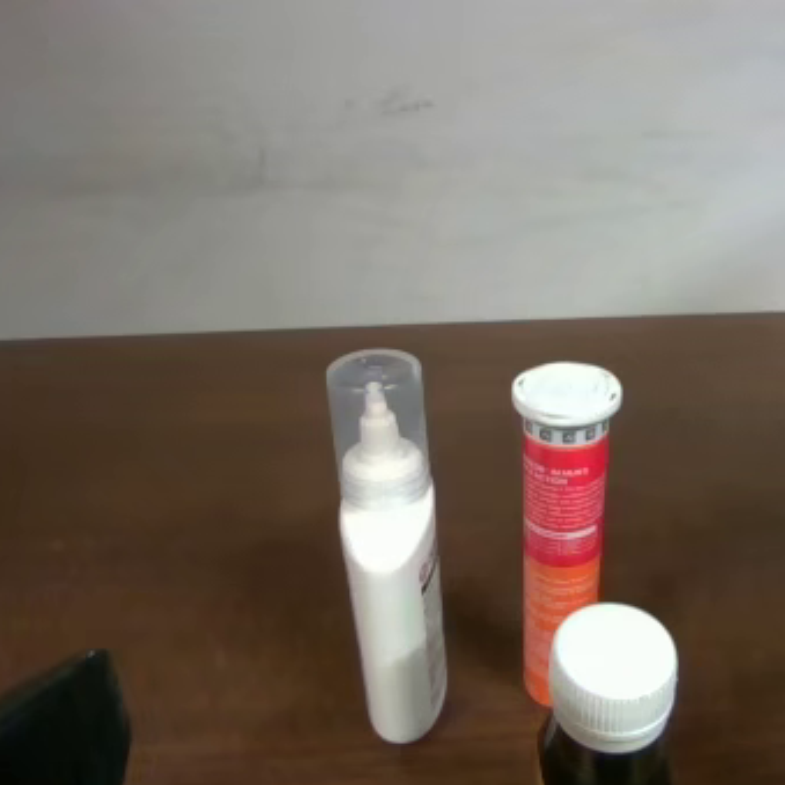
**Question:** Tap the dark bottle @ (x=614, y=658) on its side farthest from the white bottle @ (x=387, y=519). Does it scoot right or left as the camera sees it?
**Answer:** left

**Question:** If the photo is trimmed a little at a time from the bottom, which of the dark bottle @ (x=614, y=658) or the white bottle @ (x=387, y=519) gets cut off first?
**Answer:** the dark bottle

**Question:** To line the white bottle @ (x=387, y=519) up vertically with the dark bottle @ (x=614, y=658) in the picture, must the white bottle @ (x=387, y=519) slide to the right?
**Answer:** yes

